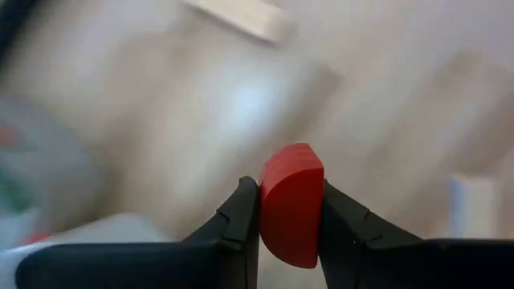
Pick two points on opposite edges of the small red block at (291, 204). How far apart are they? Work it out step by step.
Physical size ≈ 2.0 cm
Edge pixels: (260, 201), (321, 207)
Apparent size = √((321 − 260)² + (207 − 201)²) = 61 px
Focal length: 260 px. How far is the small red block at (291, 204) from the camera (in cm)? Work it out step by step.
Distance from the camera = focal length × physical size ÷ apparent size = 260 × 2.0 ÷ 61 = 8.5 cm
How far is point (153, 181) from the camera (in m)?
0.212
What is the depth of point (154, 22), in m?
0.201
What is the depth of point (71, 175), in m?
0.171
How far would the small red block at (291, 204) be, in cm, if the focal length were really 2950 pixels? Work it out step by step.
Distance from the camera = focal length × physical size ÷ apparent size = 2950 × 2.0 ÷ 61 = 96.7 cm
